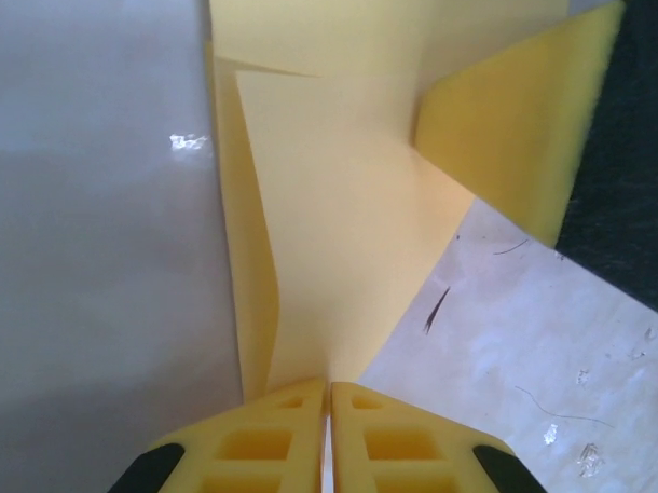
* **measured depth of pixel 416,84 (centimetres):** 9
* **line length pixel 146,275 to pixel 141,117 (centimetres):** 3
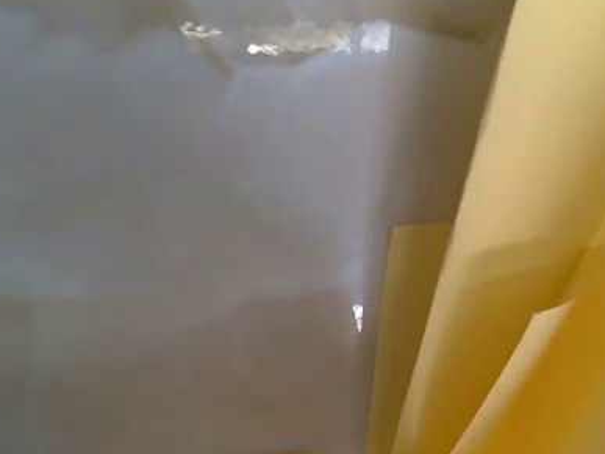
* **measured depth of pixel 408,21 (centimetres):** 8
* **line length pixel 469,152 to pixel 297,262 (centimetres):** 3
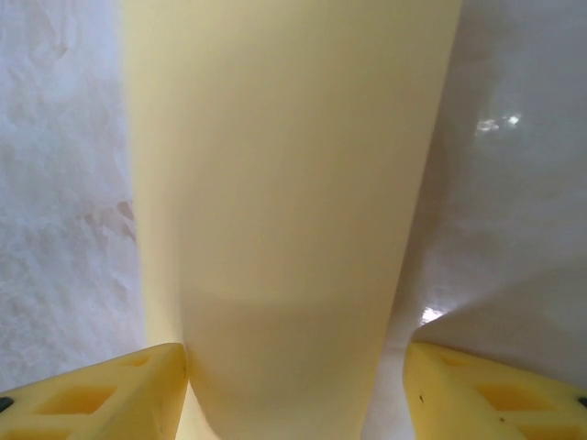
* **measured depth of pixel 111,219 (centimetres):** 16
* **line length pixel 544,178 to pixel 374,324 (centimetres):** 5
